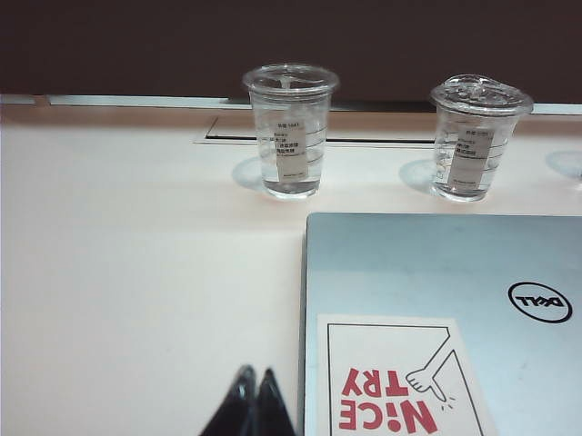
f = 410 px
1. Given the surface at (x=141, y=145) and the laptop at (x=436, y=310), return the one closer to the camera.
the laptop at (x=436, y=310)
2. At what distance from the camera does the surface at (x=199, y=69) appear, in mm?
659 millimetres
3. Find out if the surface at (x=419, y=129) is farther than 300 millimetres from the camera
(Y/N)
Y
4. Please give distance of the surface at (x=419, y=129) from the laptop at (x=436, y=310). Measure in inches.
16.3 inches
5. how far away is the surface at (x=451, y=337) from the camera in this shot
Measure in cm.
26.1 centimetres
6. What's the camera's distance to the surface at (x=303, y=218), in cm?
41.6 centimetres
